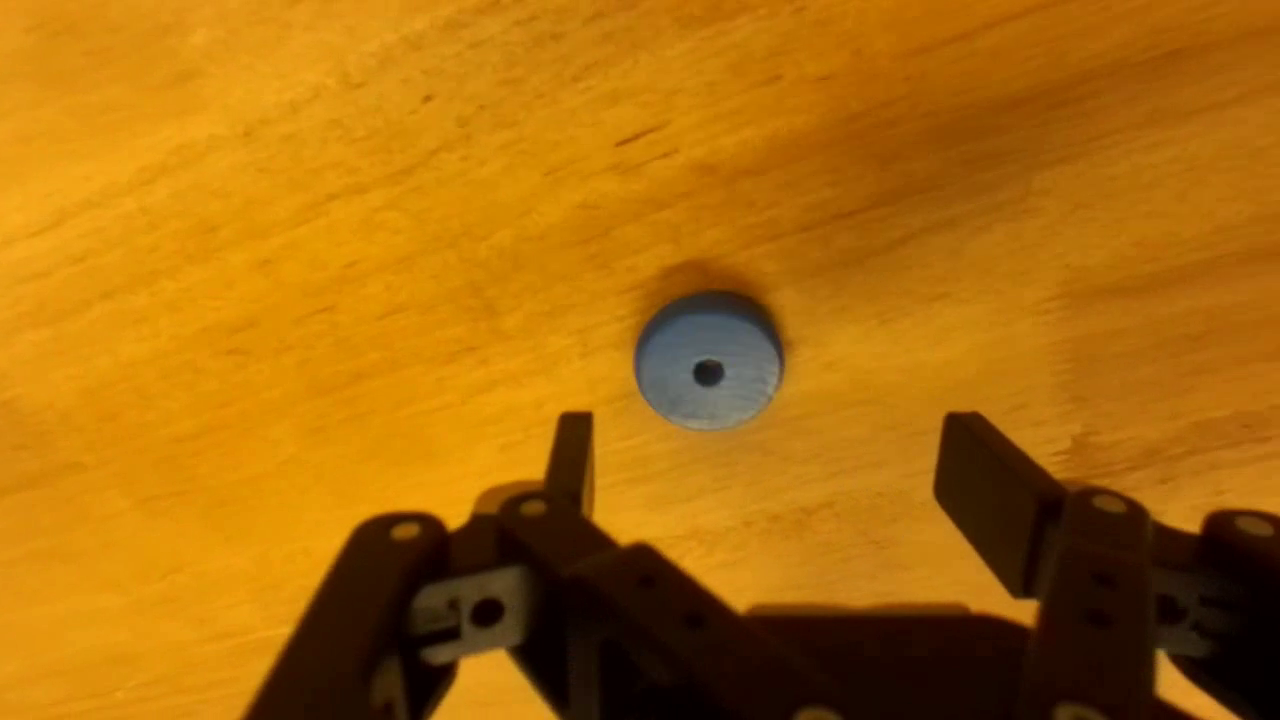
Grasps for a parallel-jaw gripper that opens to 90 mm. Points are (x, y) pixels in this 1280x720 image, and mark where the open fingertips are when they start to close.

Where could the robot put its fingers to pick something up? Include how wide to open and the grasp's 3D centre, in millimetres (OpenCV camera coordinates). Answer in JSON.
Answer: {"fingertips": [[594, 358], [825, 351]], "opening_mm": 58, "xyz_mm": [17, -2, 186]}

